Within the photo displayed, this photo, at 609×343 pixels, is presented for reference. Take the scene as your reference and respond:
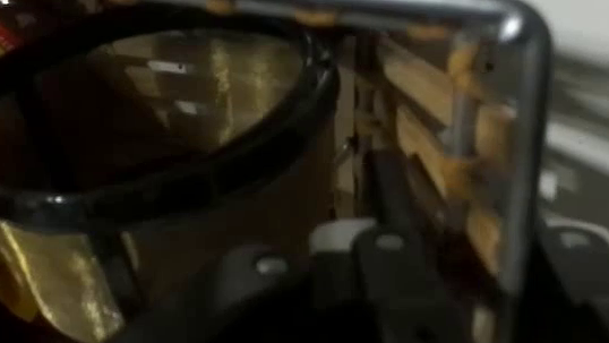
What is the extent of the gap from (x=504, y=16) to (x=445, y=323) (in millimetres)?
38

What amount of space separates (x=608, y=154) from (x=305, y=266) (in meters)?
0.120

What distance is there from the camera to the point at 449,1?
10.7 centimetres

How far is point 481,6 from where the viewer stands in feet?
0.343

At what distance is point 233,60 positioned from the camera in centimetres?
21.1

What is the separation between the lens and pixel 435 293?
0.109m

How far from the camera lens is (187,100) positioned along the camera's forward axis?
228 millimetres

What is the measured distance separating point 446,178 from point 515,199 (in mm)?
22

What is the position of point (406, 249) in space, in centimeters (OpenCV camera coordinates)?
(1.5, 1.2, 12.6)

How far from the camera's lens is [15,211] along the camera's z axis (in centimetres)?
16.5

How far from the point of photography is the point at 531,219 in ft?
0.399

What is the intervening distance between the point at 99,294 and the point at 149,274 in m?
0.013

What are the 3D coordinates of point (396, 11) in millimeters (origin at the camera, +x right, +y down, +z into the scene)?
(12, -22, 111)

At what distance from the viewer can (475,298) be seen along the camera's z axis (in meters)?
0.142

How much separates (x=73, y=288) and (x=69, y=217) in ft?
0.071

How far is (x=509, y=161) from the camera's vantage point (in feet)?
0.387

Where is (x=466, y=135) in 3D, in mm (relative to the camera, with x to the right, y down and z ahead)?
(25, -6, 130)
